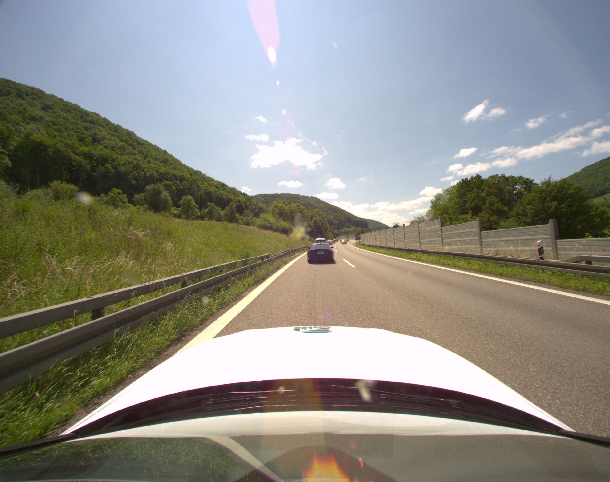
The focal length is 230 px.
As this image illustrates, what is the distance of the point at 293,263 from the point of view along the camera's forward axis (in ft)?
53.5

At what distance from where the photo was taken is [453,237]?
16.0 metres

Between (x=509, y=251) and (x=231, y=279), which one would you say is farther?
(x=509, y=251)

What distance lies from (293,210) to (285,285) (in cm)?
6999

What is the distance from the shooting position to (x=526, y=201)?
34.2m

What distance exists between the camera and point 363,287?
742cm

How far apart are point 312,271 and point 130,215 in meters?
9.79

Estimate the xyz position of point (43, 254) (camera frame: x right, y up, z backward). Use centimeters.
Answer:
(-662, -37, -569)

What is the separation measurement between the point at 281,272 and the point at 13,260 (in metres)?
8.29

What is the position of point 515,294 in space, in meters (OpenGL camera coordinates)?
(5.55, -1.45, -6.13)

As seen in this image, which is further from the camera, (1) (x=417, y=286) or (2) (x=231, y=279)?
(1) (x=417, y=286)

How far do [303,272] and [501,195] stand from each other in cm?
5588

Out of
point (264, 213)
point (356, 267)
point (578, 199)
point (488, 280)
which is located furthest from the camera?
point (264, 213)

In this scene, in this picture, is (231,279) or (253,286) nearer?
(231,279)

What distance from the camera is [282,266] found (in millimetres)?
14217

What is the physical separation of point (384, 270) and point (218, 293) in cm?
826

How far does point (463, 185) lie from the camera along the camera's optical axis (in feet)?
178

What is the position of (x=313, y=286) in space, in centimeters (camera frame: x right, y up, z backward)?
(15, -157, -770)

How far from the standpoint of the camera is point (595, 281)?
6.04m

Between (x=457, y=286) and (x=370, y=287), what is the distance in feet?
9.04

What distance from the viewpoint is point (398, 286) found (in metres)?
7.47

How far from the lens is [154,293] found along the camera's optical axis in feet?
14.6

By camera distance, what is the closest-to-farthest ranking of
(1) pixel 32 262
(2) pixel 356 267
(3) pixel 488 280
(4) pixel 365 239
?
(1) pixel 32 262 → (3) pixel 488 280 → (2) pixel 356 267 → (4) pixel 365 239
